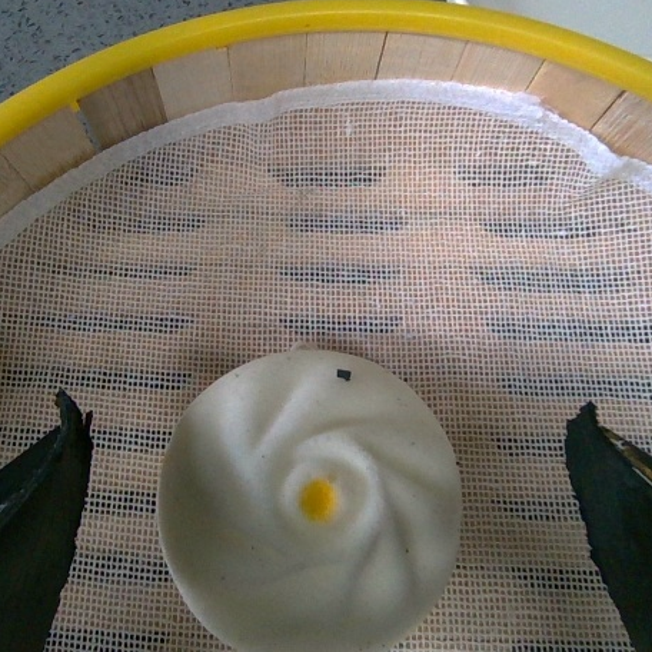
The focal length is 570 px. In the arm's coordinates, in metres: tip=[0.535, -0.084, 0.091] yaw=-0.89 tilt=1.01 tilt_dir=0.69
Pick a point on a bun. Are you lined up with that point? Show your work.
Bun: pixel (309, 515)
Where the gripper would land, going straight down: (322, 437)
Gap right in the picture ≈ -0.003 m
Gap up in the picture ≈ -0.015 m
Picture right, in the arm's axes = (cos(yaw), sin(yaw)) = (cos(-0.89), sin(-0.89)) = (0.629, -0.777)
Picture up, in the arm's axes = (-sin(yaw), cos(yaw)) = (0.777, 0.629)
Move = gap right × picture right + gap up × picture up = -0.003 × (0.629, -0.777) + (-0.015) × (0.777, 0.629) = (-0.014, -0.007) m
New position = tip + move = (0.535, -0.084) + (-0.014, -0.007) = (0.521, -0.091) m
Distance to move = √((-0.014)² + (-0.007)²) = 0.016 m
Lined up (within 0.02 m)? 0.016 < 0.02, so yes
